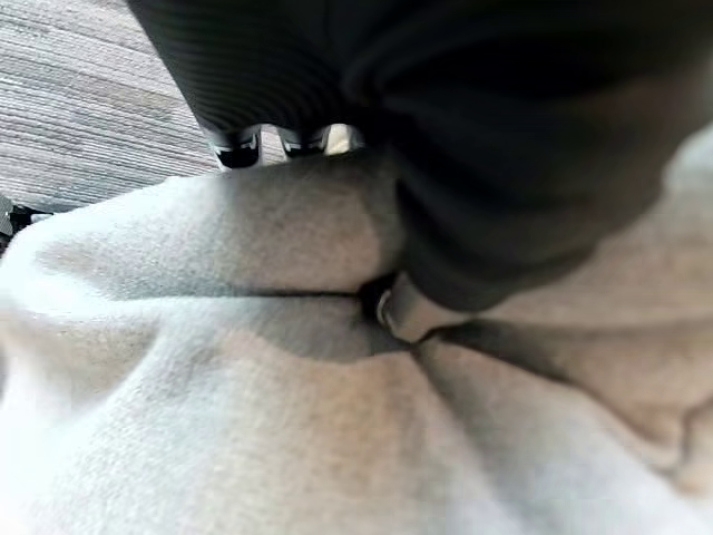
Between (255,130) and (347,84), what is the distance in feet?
0.15

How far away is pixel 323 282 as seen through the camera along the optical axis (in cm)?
8.9

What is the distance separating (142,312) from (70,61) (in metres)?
0.54

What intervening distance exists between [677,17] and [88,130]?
0.58m

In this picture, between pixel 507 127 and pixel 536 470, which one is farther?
pixel 536 470

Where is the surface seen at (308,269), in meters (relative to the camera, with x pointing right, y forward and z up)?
(-0.014, 0.087, 0.005)

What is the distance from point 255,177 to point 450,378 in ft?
0.24

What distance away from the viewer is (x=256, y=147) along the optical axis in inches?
4.27

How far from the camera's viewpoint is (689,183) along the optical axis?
0.08 metres

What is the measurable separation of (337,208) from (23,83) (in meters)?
0.56

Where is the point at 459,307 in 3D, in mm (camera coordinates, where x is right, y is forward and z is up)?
(24, 86, -5)

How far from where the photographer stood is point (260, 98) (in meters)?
0.08

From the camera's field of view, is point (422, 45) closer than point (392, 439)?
Yes

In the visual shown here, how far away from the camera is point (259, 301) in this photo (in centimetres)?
9.0

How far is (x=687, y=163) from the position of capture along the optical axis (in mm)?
75

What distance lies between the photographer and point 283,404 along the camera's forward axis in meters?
0.08

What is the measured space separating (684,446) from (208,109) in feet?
0.47

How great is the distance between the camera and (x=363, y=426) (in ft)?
0.28

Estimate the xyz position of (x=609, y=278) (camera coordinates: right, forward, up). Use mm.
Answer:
(58, 83, 2)

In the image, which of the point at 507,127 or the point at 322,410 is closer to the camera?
the point at 507,127

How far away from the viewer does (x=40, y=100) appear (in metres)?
0.42
